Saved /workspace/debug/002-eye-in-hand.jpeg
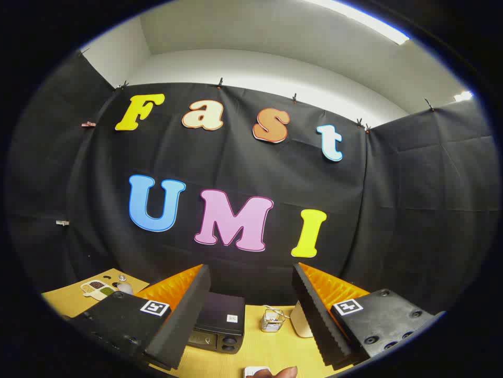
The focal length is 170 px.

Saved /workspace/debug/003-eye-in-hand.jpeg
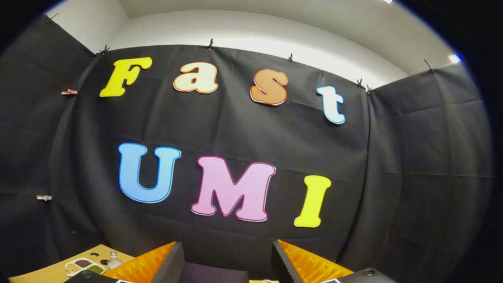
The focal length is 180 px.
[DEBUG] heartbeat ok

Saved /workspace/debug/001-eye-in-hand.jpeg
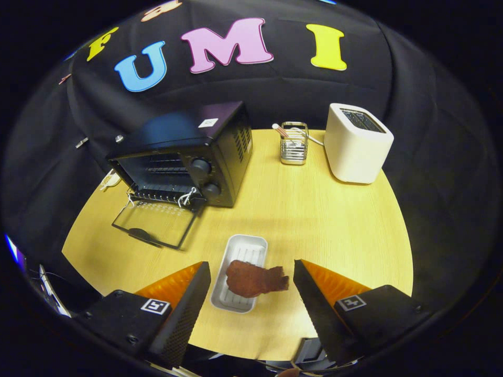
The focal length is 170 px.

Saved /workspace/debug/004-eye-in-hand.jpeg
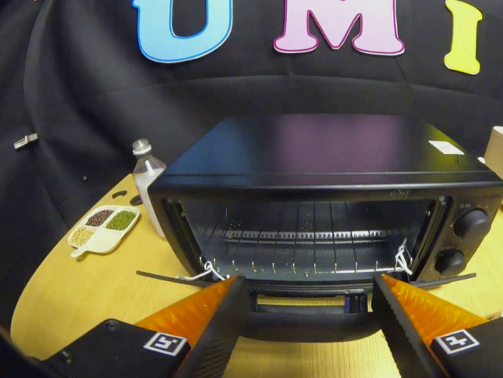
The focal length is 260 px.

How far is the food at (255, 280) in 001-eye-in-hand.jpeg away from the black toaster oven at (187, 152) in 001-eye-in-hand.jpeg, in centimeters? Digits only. 25.6
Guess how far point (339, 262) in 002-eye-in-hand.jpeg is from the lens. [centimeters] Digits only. 81.7
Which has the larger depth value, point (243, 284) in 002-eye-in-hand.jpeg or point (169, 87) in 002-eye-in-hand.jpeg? point (169, 87) in 002-eye-in-hand.jpeg
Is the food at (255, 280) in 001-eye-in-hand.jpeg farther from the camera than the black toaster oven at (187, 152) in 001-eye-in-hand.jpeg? nope
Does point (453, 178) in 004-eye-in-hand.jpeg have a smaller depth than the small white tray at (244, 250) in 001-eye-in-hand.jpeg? yep
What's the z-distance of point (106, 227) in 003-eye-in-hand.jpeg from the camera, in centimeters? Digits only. 56.1
